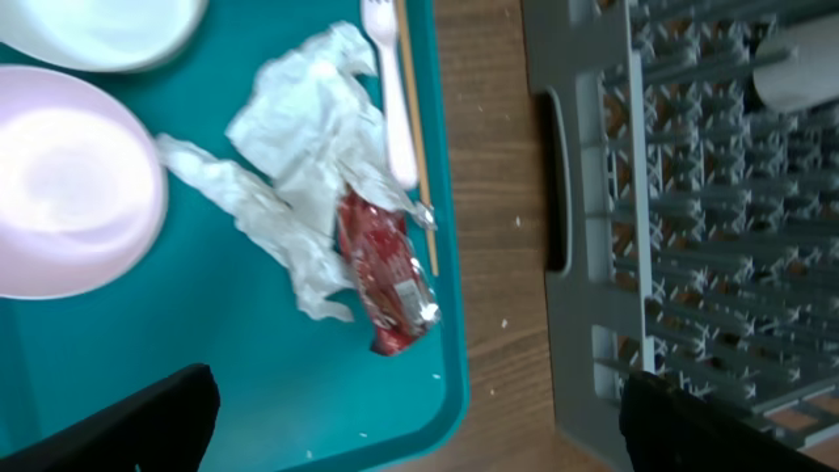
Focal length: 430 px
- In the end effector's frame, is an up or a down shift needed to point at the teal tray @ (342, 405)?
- For pointing at the teal tray @ (342, 405), the required vertical shift in the gripper's own frame is down.
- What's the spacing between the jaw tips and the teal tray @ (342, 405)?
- 261 millimetres in a straight line.
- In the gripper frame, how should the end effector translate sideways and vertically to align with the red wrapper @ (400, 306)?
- Go 13 millimetres to the left and 97 millimetres down.
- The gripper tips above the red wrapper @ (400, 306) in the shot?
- No.
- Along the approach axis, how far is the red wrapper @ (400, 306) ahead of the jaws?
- The red wrapper @ (400, 306): 168 millimetres.
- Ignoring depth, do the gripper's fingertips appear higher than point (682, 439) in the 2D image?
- Yes.
